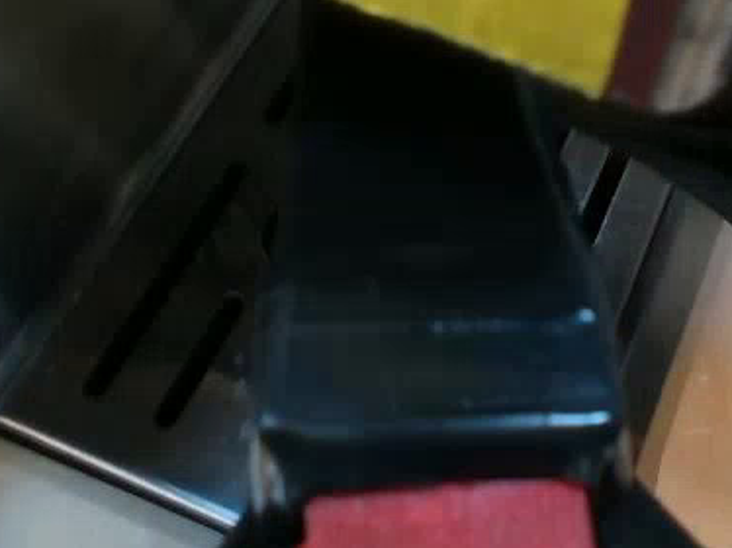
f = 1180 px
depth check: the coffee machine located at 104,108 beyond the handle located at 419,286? Yep
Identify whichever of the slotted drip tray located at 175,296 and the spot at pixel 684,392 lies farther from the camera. spot at pixel 684,392
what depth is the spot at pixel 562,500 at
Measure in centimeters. 7.8
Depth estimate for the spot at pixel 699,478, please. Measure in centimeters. 29.6
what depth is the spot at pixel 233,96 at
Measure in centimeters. 28.3
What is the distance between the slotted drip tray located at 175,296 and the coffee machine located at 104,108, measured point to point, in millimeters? 42
